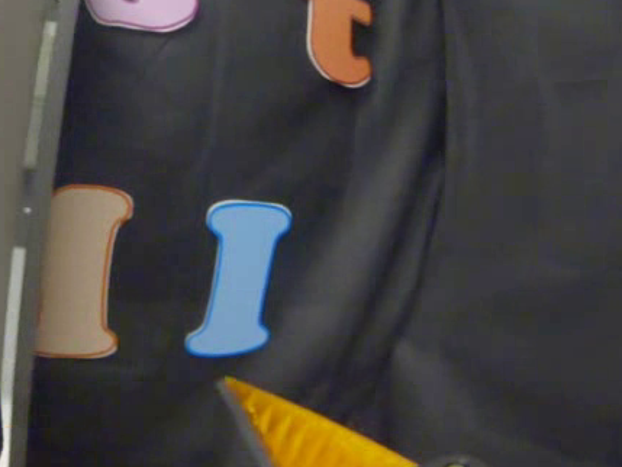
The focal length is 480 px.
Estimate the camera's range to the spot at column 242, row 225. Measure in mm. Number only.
790
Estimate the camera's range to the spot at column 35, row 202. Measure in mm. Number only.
289
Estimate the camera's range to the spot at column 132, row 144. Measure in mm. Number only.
662
